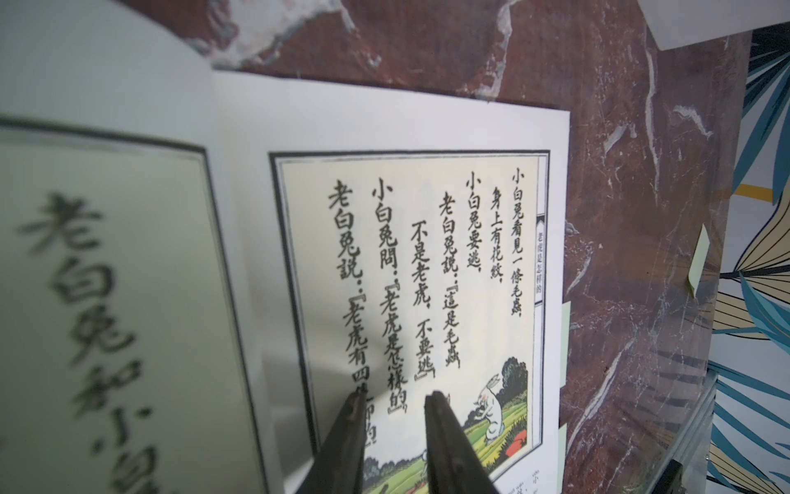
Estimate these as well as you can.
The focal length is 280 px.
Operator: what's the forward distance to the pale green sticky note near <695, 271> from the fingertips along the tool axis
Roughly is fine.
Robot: 21 centimeters
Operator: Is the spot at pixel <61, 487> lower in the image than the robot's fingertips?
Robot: yes
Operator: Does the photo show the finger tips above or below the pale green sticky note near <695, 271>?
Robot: below
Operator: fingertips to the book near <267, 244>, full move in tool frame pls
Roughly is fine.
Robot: left 3 centimeters, up 5 centimeters and forward 1 centimeter
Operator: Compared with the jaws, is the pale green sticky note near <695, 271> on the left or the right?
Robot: right
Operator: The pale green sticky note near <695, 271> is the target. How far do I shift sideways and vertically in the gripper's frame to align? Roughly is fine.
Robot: right 36 centimeters and down 8 centimeters
